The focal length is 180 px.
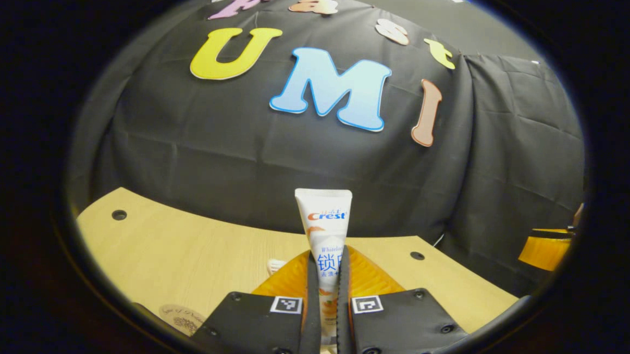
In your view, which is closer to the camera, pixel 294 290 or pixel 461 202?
pixel 294 290

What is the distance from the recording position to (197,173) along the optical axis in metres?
0.522

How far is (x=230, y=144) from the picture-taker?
526mm

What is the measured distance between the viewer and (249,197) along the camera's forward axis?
1.881ft

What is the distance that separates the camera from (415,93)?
1.909 ft

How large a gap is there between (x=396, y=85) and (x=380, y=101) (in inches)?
5.24

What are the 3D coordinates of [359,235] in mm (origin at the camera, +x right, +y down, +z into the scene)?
(183, 282, 679)

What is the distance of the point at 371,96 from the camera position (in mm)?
564

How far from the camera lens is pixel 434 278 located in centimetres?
32.8

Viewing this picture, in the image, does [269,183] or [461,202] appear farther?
[461,202]

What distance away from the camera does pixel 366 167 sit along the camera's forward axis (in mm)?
616

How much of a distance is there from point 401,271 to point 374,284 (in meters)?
0.430

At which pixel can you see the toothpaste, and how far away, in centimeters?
[324,231], 10.9 centimeters

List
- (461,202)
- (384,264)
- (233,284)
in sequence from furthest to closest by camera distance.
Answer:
(461,202) > (384,264) > (233,284)

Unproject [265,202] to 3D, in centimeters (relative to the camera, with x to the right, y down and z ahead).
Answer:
(-17.5, 10.1, 58.7)

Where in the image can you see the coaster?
[181,318]

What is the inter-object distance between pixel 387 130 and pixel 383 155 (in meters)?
0.109

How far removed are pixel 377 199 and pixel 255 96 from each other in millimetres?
628

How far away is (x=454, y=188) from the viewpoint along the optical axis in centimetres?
73.0
